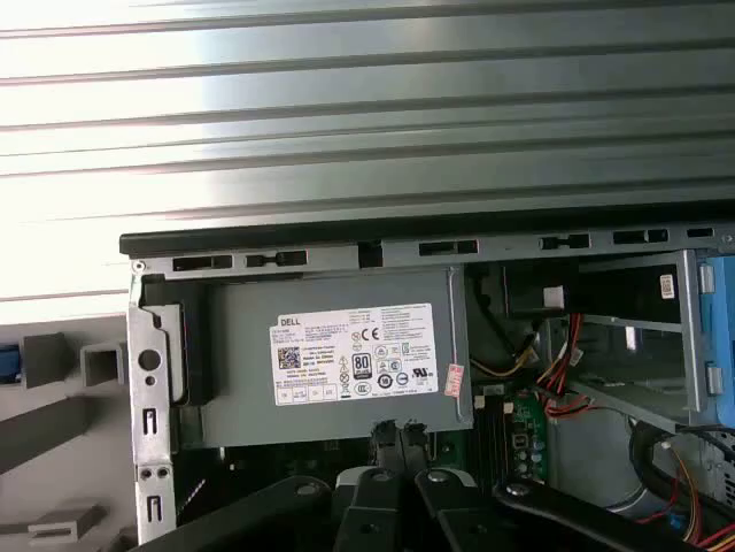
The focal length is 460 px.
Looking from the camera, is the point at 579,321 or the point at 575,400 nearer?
the point at 579,321

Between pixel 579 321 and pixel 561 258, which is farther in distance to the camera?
pixel 579 321

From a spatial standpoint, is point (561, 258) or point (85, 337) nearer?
point (561, 258)

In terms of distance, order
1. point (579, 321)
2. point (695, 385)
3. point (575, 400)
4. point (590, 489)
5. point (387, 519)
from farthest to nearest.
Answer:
point (590, 489) > point (575, 400) > point (579, 321) > point (695, 385) > point (387, 519)

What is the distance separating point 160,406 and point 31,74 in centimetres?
34.0

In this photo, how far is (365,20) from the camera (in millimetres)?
379

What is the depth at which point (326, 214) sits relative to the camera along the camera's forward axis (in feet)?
1.228

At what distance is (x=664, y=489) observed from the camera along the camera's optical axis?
32.0cm

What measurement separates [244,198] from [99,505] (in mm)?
271

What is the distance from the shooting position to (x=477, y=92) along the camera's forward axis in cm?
38.1

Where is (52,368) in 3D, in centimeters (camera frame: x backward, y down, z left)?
(-34.7, 6.7, 24.3)

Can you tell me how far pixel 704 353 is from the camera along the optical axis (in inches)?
8.43

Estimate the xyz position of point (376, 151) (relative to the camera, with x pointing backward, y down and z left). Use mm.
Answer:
(-377, -108, -7)

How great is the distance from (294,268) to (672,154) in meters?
0.359

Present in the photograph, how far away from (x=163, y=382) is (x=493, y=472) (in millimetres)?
263

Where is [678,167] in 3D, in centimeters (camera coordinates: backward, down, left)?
(-38.4, -9.8, -26.6)

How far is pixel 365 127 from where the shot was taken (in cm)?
37.7

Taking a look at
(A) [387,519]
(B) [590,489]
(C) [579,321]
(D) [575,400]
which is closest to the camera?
(A) [387,519]

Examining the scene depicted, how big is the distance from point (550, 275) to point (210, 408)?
0.572 ft

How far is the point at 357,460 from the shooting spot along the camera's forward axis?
34.8 centimetres

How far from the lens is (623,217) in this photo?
0.211 meters

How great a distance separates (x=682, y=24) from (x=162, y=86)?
0.446 metres

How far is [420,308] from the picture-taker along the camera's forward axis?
216 mm
